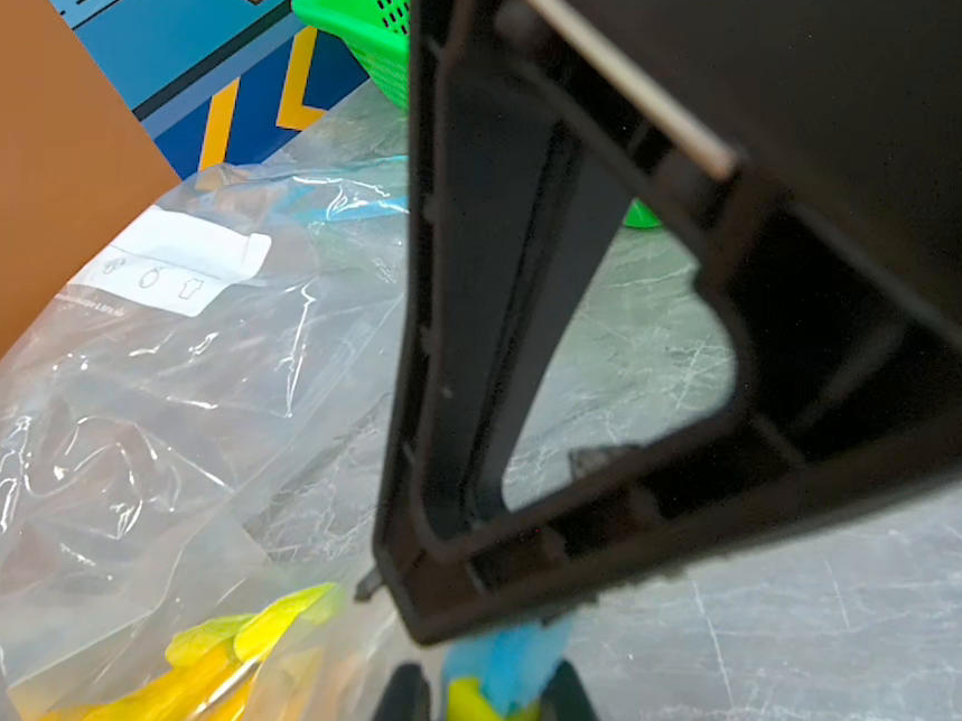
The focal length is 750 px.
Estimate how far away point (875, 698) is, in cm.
21.5
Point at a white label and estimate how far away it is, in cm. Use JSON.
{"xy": [177, 258], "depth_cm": 40.3}
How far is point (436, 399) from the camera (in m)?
0.089
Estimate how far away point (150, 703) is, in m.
0.235
